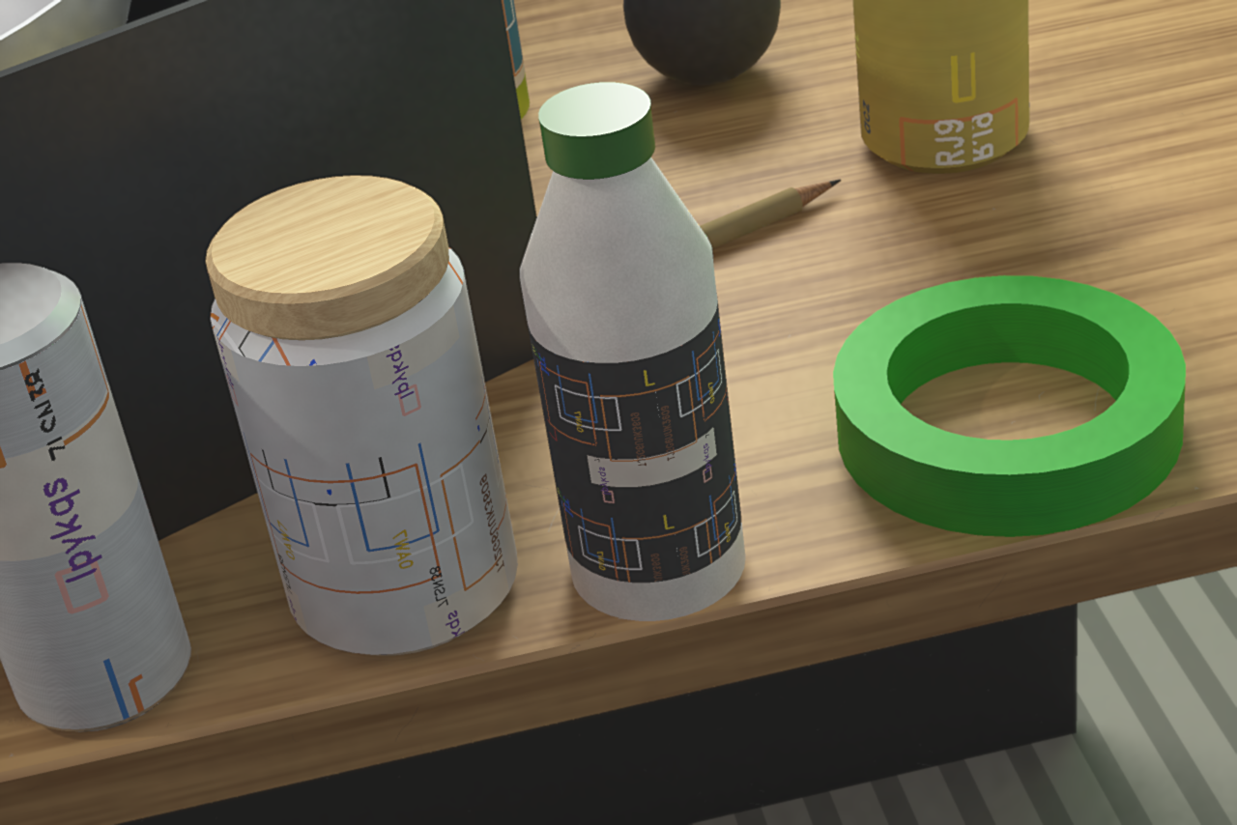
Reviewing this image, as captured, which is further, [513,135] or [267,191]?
[513,135]

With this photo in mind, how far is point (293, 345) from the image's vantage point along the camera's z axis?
22.40 inches

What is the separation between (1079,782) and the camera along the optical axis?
5.542 ft

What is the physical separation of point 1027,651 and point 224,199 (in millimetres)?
1137

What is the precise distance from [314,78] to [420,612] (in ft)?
0.555

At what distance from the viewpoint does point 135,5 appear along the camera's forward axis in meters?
0.984

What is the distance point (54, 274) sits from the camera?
1.884 ft

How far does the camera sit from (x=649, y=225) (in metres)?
0.569

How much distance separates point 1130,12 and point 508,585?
0.440 m

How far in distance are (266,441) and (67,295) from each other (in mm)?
68

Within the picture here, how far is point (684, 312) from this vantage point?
57.8cm

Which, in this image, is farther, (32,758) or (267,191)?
(267,191)

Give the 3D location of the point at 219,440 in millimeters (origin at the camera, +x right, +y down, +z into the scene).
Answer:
(-130, 9, 692)

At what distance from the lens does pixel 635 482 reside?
0.603m

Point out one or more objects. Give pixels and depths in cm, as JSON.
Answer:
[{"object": "bottle", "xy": [630, 366], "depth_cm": 58.0}, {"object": "can", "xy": [74, 526], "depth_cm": 58.0}]

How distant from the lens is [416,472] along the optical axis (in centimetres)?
59.3

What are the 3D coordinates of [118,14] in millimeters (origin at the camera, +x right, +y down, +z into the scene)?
(-184, -146, 780)

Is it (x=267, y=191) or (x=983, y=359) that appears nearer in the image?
(x=267, y=191)
